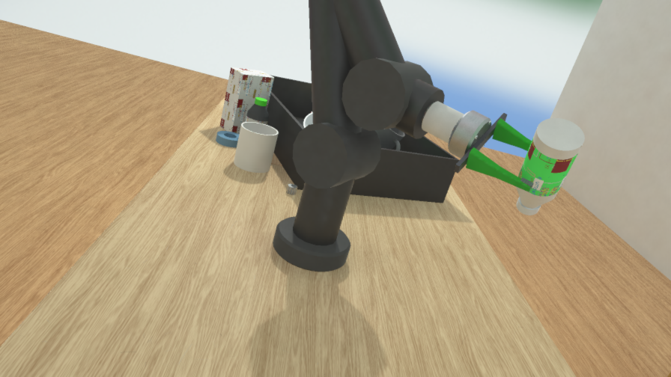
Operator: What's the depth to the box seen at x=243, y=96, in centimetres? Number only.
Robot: 126
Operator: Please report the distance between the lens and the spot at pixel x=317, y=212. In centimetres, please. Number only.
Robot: 77
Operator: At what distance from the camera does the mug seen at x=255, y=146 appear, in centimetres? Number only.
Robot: 107
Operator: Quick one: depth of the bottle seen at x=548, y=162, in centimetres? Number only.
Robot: 56
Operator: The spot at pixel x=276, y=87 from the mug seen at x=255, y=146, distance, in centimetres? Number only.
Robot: 55
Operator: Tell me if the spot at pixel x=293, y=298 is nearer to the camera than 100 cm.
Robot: yes
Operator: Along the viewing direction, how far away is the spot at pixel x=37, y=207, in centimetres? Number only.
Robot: 222
